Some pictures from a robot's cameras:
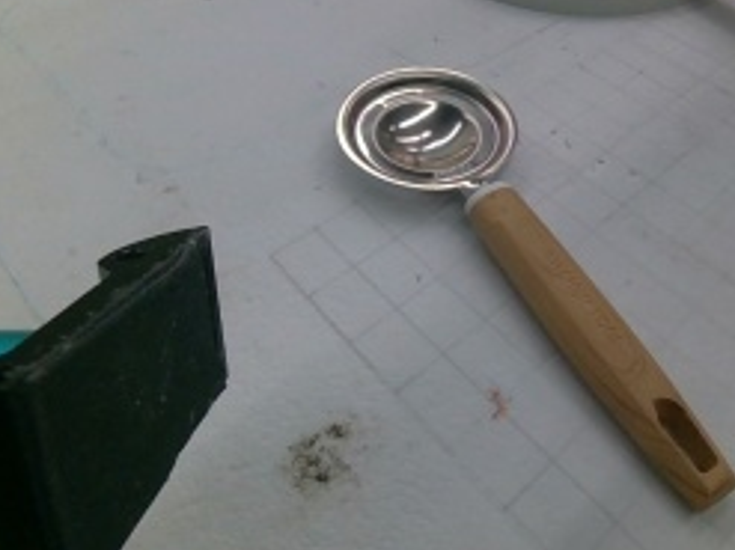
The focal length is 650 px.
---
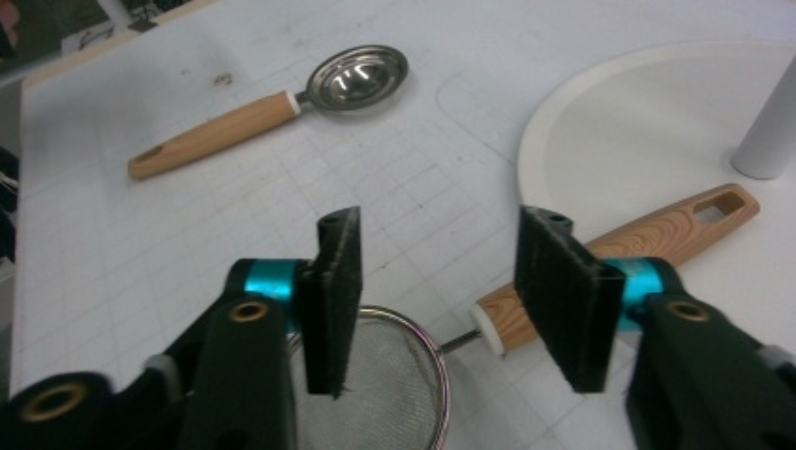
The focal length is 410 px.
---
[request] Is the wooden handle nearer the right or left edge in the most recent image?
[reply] Left.
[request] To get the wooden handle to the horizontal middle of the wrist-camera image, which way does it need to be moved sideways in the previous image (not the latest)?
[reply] Left.
